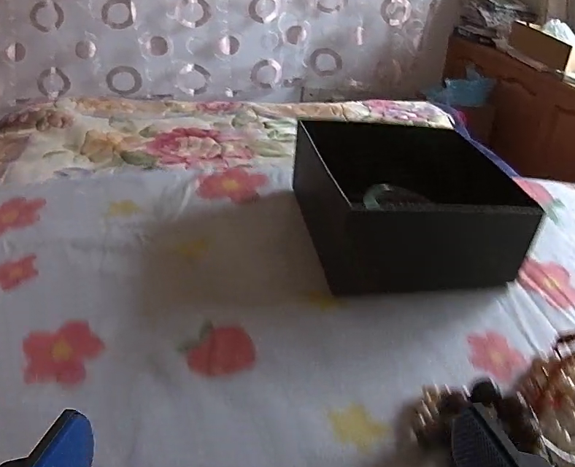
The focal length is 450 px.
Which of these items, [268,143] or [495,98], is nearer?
[268,143]

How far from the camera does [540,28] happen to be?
1561 mm

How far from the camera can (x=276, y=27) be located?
190.7cm

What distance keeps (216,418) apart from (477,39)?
2271 millimetres

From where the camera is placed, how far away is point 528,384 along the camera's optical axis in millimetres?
191

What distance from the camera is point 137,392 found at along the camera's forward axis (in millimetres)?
180

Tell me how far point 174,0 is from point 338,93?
2.940 ft

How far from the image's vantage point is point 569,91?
4.594 ft

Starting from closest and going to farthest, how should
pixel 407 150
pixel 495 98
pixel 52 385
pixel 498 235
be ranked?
pixel 52 385, pixel 498 235, pixel 407 150, pixel 495 98

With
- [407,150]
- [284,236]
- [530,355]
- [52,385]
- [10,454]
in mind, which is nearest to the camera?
[10,454]

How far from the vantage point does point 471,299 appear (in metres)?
0.252

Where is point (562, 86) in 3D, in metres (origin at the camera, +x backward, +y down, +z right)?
(-1.432, -0.594, 1.050)

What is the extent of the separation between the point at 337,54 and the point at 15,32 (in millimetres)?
1491

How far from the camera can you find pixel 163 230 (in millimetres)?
286

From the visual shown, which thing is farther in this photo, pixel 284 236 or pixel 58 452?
pixel 284 236

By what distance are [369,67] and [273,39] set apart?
48.5cm

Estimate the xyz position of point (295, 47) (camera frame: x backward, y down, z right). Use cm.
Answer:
(-198.0, -87.2, 4.0)

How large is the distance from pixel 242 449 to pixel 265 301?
8.9 cm

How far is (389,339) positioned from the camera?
0.722ft

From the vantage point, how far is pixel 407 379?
199 millimetres

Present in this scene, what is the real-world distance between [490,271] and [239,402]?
0.552 ft

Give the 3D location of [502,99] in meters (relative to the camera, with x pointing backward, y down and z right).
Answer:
(-1.777, -0.615, 0.949)

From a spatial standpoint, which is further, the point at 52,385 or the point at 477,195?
the point at 477,195
